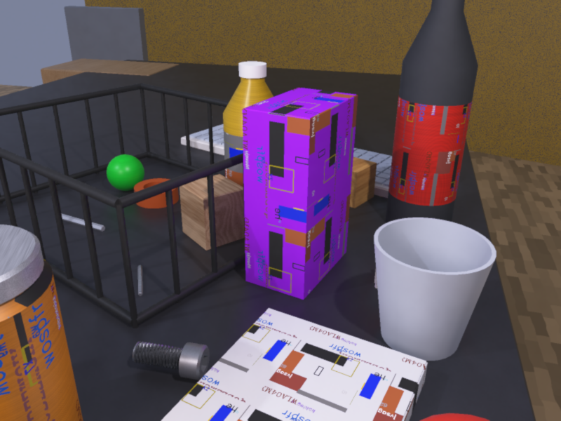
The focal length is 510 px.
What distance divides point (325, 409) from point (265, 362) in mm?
58

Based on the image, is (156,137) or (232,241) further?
(156,137)

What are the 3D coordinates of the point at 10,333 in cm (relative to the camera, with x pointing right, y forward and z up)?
(-13.1, 24.9, -6.0)

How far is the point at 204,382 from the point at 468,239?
23.0 centimetres

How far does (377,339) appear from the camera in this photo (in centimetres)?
41.7

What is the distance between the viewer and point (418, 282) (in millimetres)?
357

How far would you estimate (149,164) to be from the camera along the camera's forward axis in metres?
0.788

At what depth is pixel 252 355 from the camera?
371 millimetres

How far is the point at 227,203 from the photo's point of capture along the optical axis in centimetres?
54.1

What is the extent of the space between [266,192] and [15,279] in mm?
231

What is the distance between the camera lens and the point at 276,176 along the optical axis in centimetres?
43.1

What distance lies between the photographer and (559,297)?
6.661ft

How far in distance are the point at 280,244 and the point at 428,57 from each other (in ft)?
0.783

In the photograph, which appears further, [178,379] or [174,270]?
[174,270]

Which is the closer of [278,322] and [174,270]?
[278,322]

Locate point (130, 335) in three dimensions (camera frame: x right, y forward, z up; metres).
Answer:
(-0.123, 0.419, -0.102)

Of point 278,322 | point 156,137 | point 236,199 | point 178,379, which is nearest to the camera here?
point 178,379

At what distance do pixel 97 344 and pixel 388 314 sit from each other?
23.1 cm

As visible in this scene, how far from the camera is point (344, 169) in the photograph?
487mm

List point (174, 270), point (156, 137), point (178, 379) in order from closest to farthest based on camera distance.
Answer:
1. point (178, 379)
2. point (174, 270)
3. point (156, 137)

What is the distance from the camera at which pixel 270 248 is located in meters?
0.463

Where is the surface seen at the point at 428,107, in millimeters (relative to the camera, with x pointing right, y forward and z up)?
(150, 520, 104)

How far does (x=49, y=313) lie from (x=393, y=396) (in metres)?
0.218
